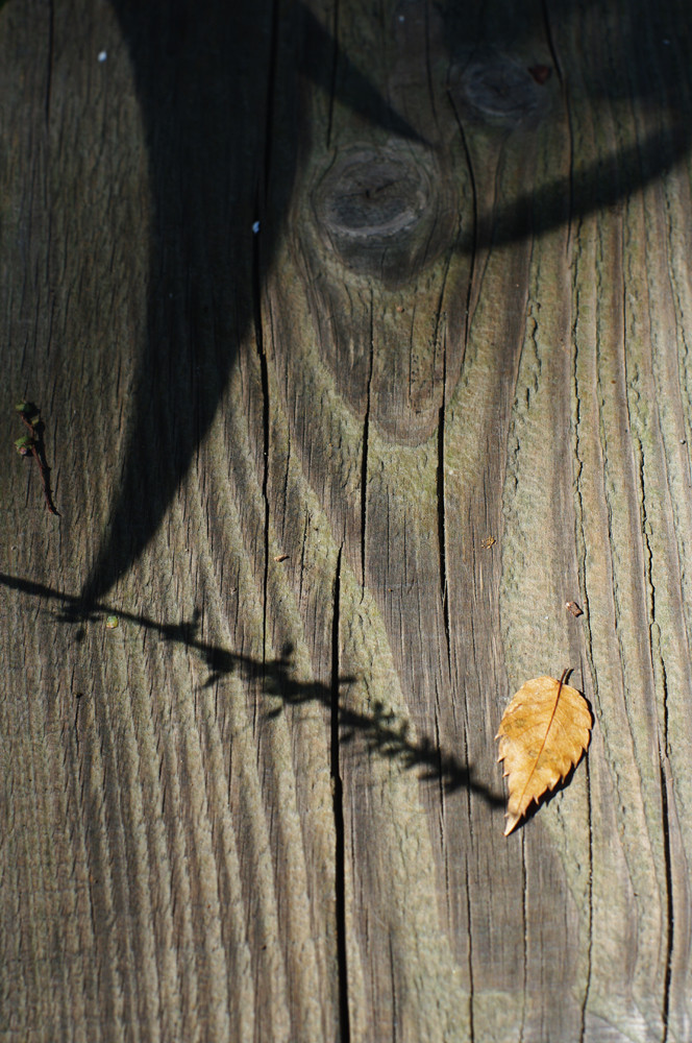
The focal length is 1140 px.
The dry plant fragment at pixel 541,740 is at a depth of 0.218 m.
The dry plant fragment at pixel 541,740 and the small twig on wood at pixel 35,447 sit about 0.122 m from each other.
The distance of the spot at pixel 66,508 from the spot at pixel 433,288 is about 0.096 m.
The depth of the small twig on wood is 0.244 m.
Seen from the camera, the spot at pixel 433,288 lies at a depth of 0.261 m.
The z-distance from the camera to the spot at pixel 101,842 is 0.216 m.
The distance from the camera to the spot at pixel 66,508 is 0.239 m.
